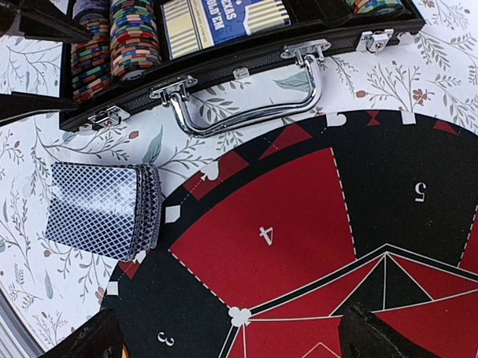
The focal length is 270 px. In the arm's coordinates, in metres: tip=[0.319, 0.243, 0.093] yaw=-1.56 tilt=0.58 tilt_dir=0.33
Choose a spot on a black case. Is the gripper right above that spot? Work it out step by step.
Black case: pixel (337, 27)
Spot straight below the gripper: (254, 277)
Gap right in the image ≈ 0.067 m
Gap up in the image ≈ 0.161 m
Image right, in the arm's axes = (cos(yaw), sin(yaw)) = (cos(-1.56), sin(-1.56)) = (0.011, -1.000)
Image up, in the arm's axes = (-sin(yaw), cos(yaw)) = (1.000, 0.011)
Move = gap right × image right + gap up × image up = 0.067 × (0.011, -1.000) + 0.161 × (1.000, 0.011) = (0.162, -0.065) m
Target = tip + move = (0.319, 0.243) + (0.162, -0.065) = (0.481, 0.178) m
Length of the move = √(0.162² + (-0.065)²) = 0.175 m
Lined up (within 0.02 m)? 0.175 ≥ 0.02, so no
